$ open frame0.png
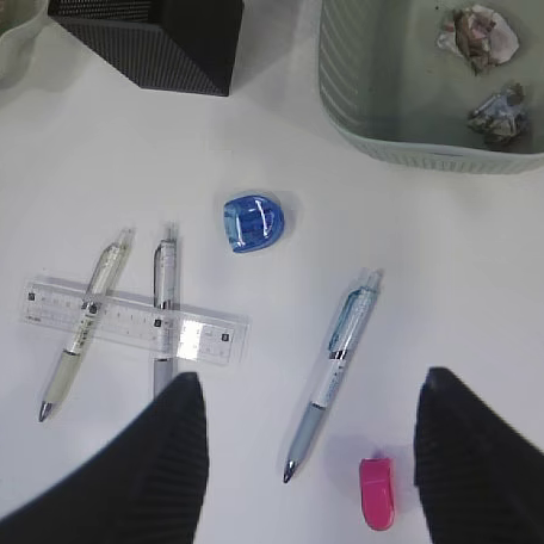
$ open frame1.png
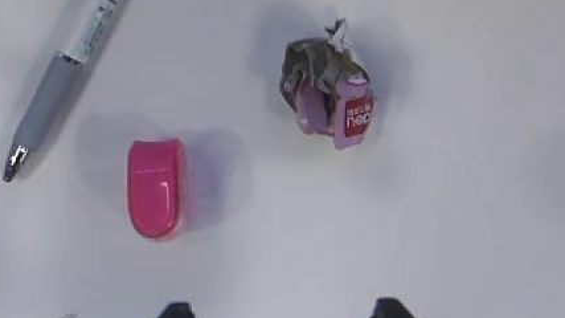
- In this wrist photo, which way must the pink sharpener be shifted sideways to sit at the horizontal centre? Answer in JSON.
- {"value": "right"}
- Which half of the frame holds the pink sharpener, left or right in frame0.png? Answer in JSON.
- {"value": "right"}
